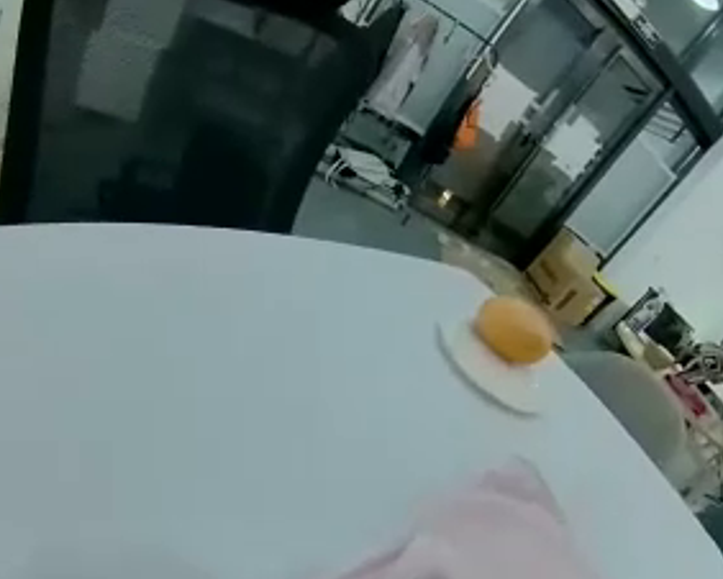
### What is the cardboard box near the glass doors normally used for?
Storing or shipping things

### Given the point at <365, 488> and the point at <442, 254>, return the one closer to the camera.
the point at <365, 488>

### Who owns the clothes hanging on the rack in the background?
Can't tell from the photo

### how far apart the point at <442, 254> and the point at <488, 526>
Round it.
approx. 3.20 m

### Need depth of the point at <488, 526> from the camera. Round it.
approx. 0.21 m

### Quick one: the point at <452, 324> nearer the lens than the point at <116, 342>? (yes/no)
no

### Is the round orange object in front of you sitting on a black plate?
No, the plate under the orange object is white.

